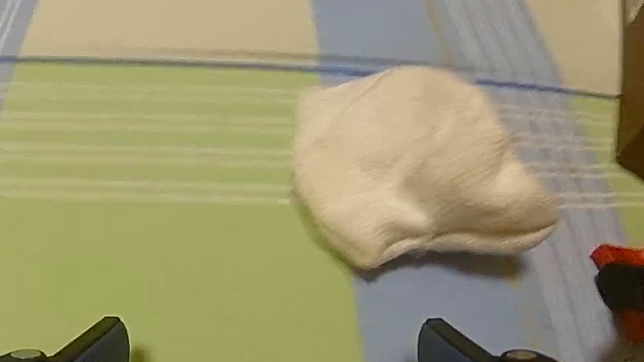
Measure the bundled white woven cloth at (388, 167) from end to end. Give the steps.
Real span ≈ 8.2 cm
Edges: (294, 177), (516, 154)
Span in pixels = √((516 − 294)² + (177 − 154)²) = 223 px
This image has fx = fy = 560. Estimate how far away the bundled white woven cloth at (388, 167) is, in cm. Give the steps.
Depth = focal length × real span / span in pixels = 560 × 8.2 / 223 = 20.6 cm
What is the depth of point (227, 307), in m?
0.193
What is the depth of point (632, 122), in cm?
25.2
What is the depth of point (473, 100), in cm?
18.2
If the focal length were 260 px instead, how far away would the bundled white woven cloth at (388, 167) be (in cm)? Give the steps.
Depth = focal length × real span / span in pixels = 260 × 8.2 / 223 = 9.6 cm
